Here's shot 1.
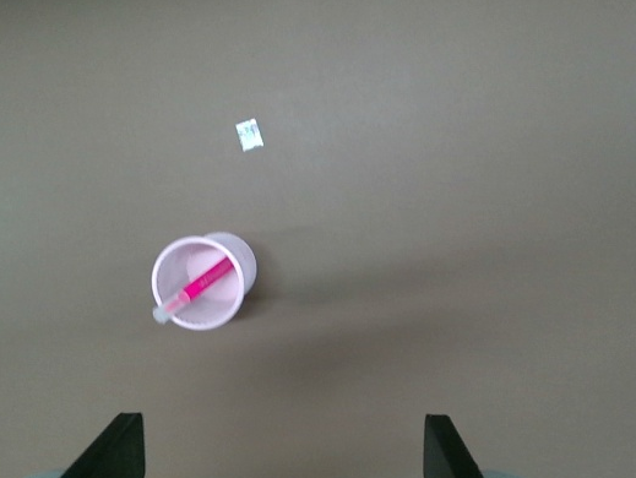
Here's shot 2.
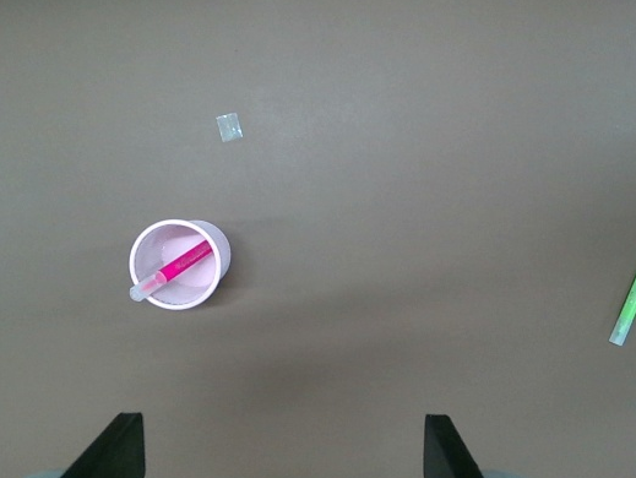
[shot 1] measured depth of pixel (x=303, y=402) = 56.2cm
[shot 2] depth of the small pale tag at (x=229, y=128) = 54.7cm
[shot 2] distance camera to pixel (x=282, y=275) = 56.6cm
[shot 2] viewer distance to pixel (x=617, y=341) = 59.1cm
